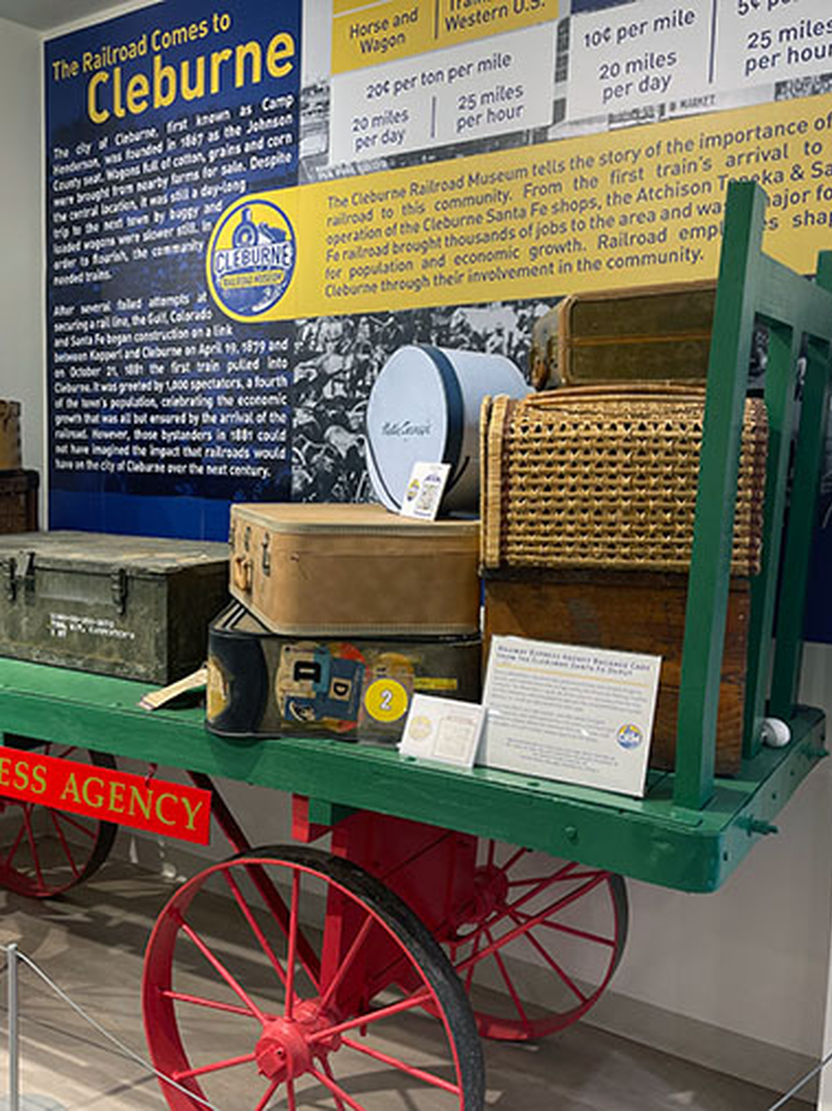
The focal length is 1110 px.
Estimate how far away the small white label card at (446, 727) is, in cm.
197.7
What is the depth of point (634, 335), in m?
2.193
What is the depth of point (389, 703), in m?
2.086
